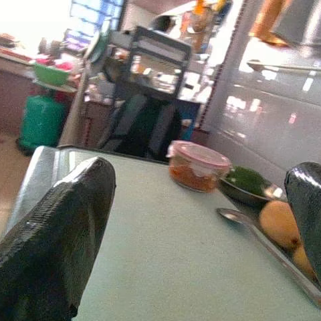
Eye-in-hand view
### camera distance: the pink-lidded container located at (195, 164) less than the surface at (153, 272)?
nope

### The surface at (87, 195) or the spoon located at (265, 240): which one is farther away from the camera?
The spoon located at (265, 240) sits farther back.

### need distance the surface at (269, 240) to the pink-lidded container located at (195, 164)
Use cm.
15.6 cm or so.

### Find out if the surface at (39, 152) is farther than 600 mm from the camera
nope

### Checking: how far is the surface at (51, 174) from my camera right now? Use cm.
It's about 36.8 cm away.

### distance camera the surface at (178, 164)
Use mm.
440 mm, roughly.

